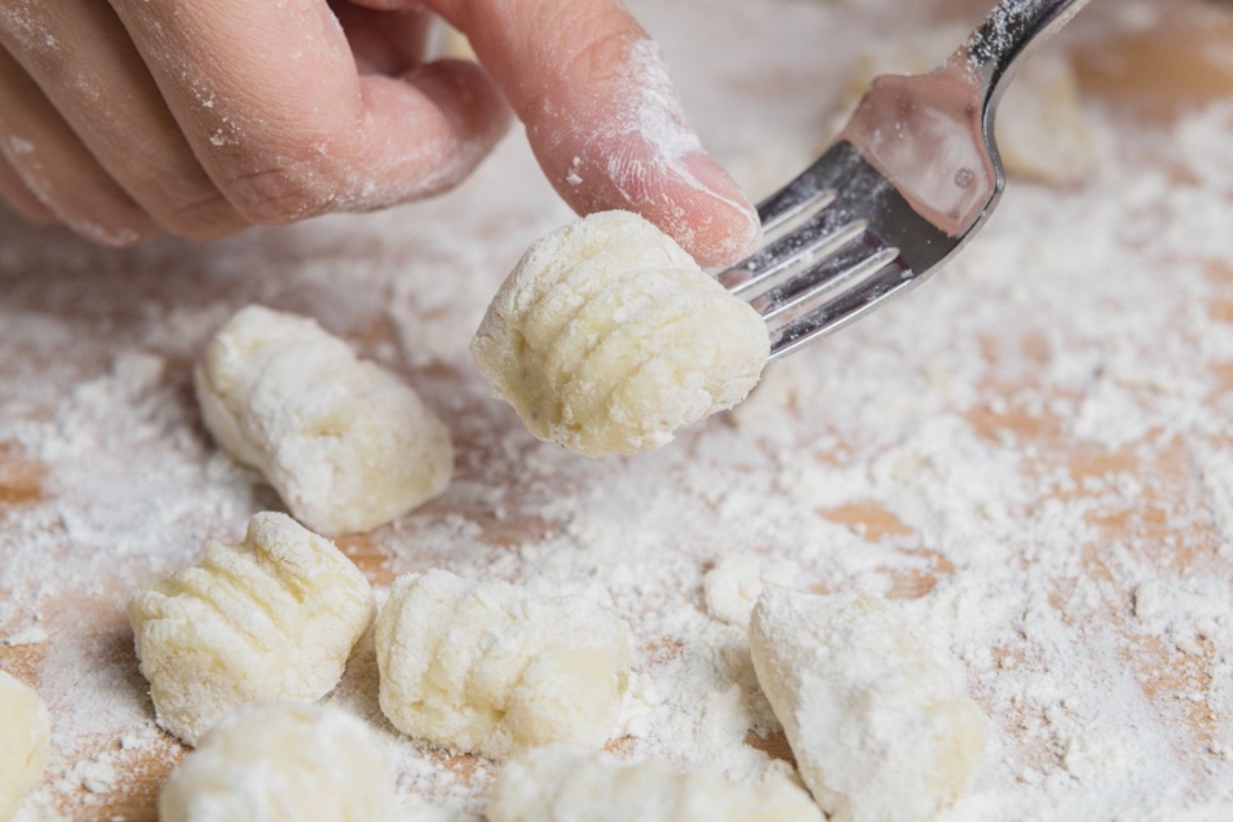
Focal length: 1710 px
The scene depth at the dough piece @ [617, 338] is 17 centimeters.
